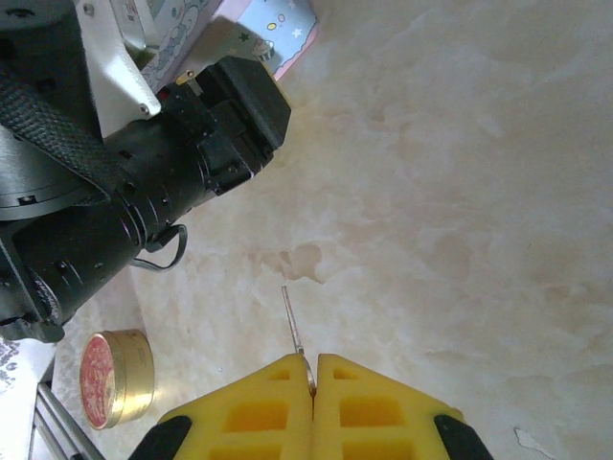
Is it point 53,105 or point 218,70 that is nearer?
point 53,105

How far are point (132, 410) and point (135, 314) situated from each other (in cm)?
10.2

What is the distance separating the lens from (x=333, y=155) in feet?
0.833

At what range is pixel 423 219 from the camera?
20.8 centimetres

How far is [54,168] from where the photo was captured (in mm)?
118

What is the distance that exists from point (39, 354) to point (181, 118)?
66.3 cm

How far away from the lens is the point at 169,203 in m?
0.188

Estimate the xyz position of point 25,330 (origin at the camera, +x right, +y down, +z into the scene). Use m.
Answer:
(-0.115, 0.039, 0.153)

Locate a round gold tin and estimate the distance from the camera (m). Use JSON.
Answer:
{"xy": [115, 376], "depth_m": 0.362}

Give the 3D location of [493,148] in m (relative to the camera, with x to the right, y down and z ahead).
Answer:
(0.093, -0.043, 0.186)

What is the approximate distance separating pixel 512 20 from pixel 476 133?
0.057 m

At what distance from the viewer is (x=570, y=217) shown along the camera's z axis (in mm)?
163

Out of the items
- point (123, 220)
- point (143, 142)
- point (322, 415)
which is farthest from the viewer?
point (143, 142)

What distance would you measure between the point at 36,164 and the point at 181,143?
9.2 centimetres

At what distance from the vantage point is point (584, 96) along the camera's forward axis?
0.163 meters

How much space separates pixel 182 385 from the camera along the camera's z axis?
1.160 feet

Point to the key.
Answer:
(293, 327)

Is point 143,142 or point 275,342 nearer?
point 143,142

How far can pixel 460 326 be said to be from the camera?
191mm
